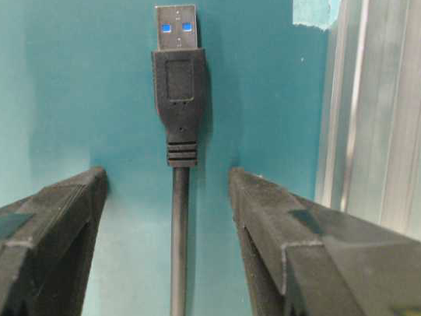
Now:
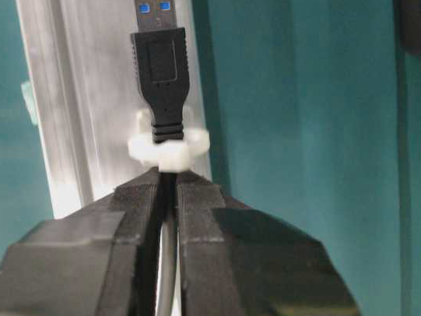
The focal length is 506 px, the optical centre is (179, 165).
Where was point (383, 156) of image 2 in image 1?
out of view
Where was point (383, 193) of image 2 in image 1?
out of view
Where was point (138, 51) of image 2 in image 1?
moved
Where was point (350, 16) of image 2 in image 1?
out of view
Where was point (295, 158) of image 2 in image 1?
out of view
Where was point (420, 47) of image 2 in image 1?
out of view
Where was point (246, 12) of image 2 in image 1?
out of view
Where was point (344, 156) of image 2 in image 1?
out of view
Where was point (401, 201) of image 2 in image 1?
out of view
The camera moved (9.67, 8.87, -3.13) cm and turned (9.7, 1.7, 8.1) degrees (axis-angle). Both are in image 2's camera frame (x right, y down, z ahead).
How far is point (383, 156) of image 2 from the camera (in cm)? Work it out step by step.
Match in image 1: out of view, so can't triangulate
Estimated depth: about 22.5 cm
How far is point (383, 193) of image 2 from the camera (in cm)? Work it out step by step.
Match in image 1: out of view, so can't triangulate
Estimated depth: about 22.9 cm
